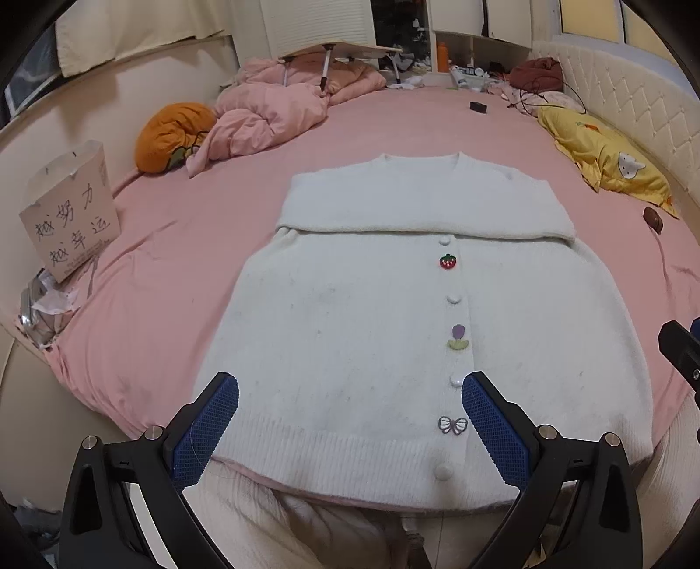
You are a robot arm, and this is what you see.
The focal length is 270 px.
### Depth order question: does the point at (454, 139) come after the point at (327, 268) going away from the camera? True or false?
True.

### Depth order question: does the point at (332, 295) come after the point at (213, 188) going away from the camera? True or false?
False.

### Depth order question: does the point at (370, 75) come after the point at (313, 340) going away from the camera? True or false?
True.

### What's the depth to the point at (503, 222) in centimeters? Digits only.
32.9

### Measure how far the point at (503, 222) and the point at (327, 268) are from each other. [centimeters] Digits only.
25.5

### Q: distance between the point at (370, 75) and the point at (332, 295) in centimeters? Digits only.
134.2

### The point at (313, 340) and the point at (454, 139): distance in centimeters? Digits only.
62.0

